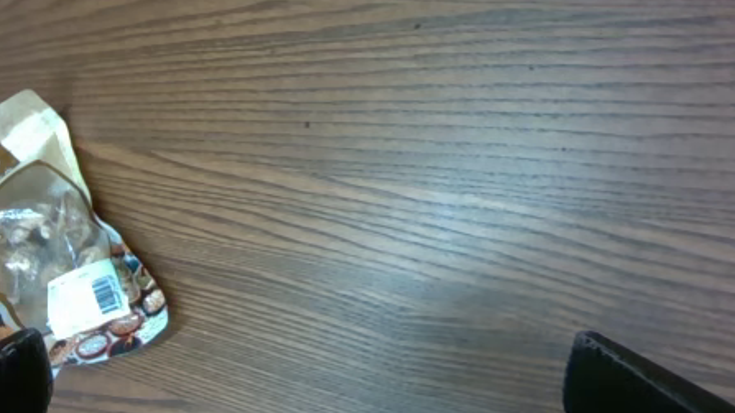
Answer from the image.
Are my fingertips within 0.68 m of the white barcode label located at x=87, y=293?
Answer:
Yes
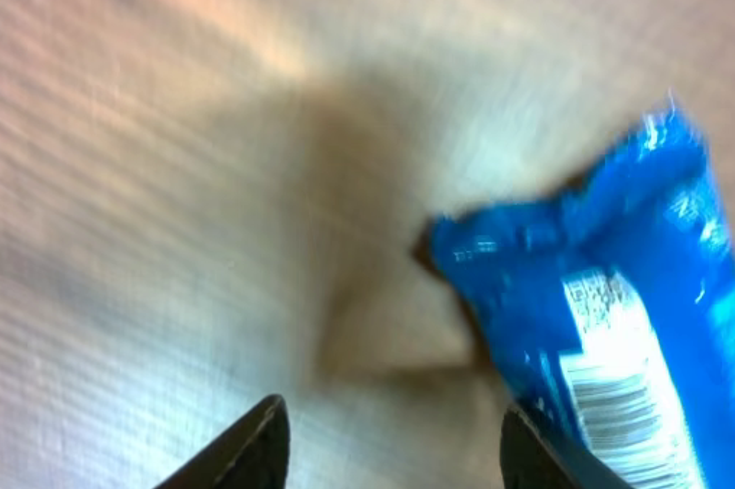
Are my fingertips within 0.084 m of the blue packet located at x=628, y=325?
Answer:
Yes
